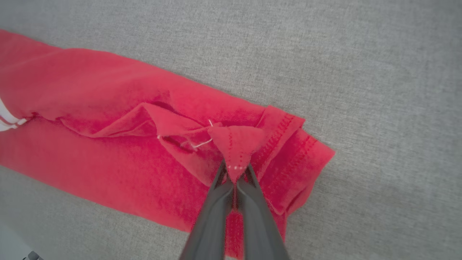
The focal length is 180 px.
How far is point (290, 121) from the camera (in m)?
0.110
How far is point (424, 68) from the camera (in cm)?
11.9
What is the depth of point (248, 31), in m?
0.148
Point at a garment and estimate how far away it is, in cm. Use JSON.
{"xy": [124, 135], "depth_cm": 14.3}
